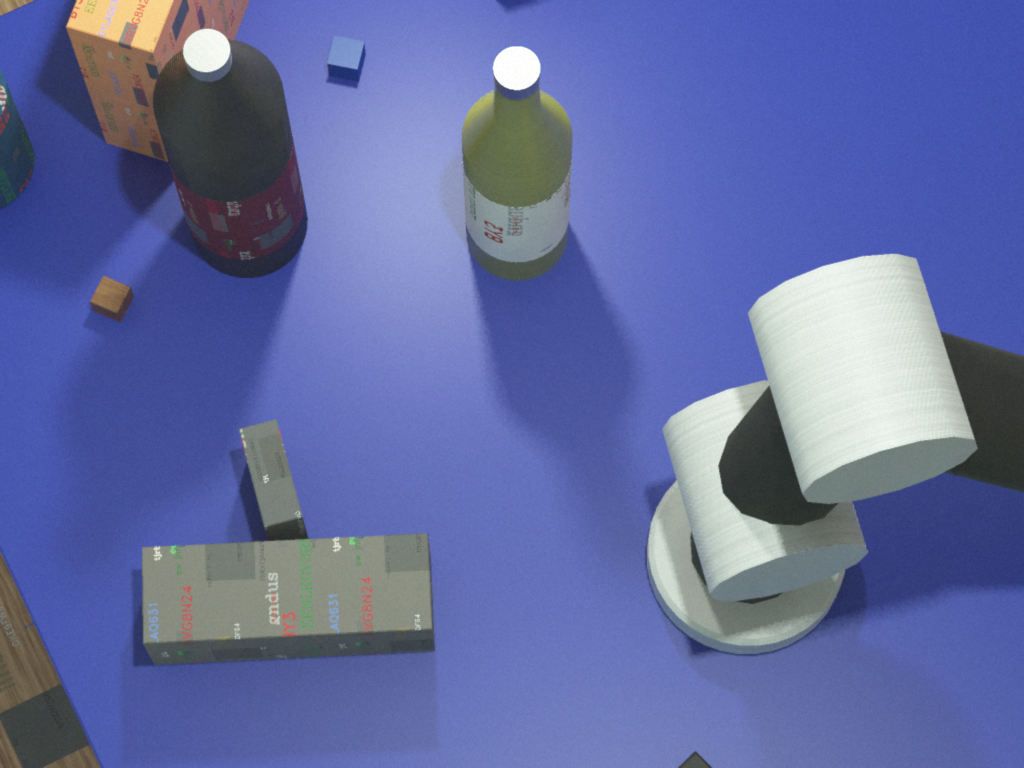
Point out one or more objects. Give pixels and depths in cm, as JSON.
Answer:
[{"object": "box", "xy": [273, 482], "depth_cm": 206.9}, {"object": "cube", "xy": [112, 299], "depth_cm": 216.4}]

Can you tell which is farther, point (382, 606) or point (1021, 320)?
point (1021, 320)

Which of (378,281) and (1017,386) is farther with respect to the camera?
(378,281)

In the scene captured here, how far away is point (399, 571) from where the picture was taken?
2053 millimetres

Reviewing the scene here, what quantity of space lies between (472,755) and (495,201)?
38.9 cm

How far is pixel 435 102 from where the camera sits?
2.235 m

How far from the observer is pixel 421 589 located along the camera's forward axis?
2.049m

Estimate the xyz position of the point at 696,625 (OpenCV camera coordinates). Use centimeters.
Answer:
(12.9, 16.9, 207.8)

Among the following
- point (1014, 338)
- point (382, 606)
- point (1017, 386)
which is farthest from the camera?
point (1014, 338)

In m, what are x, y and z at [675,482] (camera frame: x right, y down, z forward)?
(0.116, 0.070, 2.111)

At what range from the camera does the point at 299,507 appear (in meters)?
2.063

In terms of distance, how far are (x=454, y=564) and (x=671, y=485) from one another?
167 millimetres

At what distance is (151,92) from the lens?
2.093 meters

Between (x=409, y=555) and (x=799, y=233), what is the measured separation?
39.4cm

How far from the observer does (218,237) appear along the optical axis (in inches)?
83.35

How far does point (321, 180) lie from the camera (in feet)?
7.271

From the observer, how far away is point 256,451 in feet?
6.809

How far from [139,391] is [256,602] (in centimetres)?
21.1
